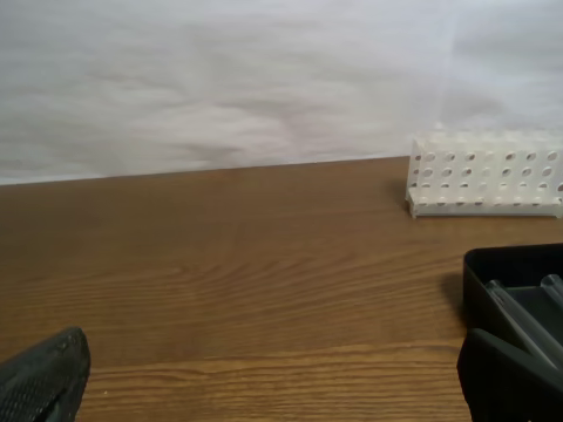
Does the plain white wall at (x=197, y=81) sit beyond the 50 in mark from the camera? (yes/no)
no

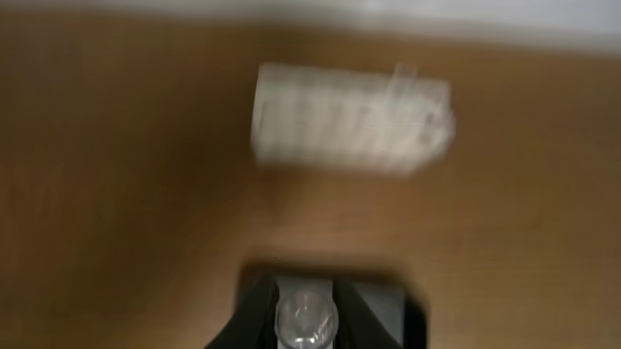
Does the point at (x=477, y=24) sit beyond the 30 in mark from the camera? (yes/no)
no

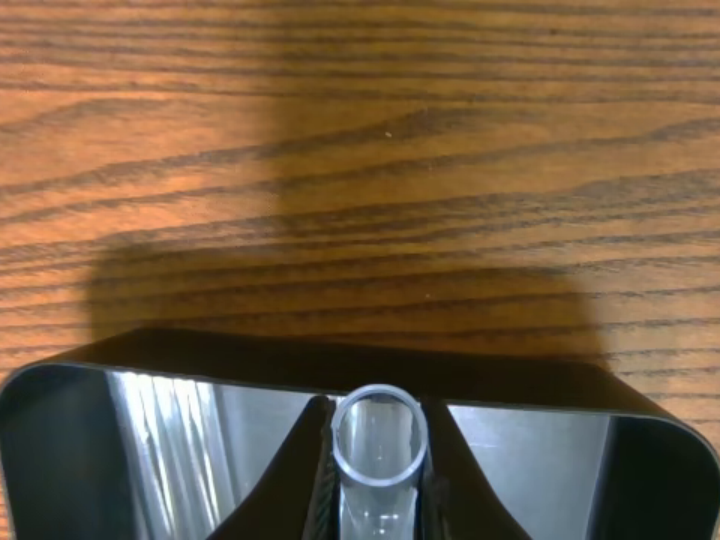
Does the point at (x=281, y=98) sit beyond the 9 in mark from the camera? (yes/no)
no

